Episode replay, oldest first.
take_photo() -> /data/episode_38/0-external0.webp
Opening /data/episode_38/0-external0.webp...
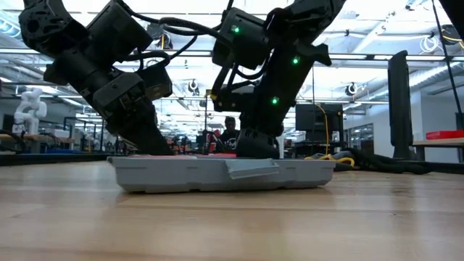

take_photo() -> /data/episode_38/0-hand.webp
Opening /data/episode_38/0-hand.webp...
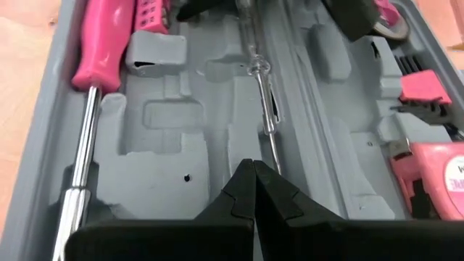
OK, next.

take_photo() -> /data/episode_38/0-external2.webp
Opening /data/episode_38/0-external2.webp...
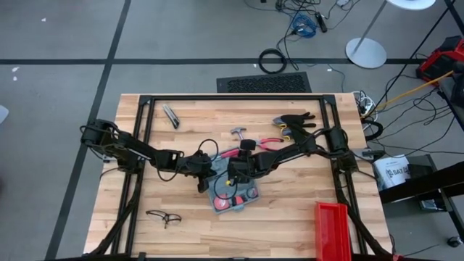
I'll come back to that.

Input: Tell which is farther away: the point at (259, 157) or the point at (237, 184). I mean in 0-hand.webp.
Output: point at (259, 157)
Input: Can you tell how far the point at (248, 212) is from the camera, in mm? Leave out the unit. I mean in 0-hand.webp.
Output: 62
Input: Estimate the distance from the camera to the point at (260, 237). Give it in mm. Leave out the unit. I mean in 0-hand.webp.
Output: 89
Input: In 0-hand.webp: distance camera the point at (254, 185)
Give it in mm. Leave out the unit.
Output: 80
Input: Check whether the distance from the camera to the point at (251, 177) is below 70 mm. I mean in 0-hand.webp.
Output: Nope
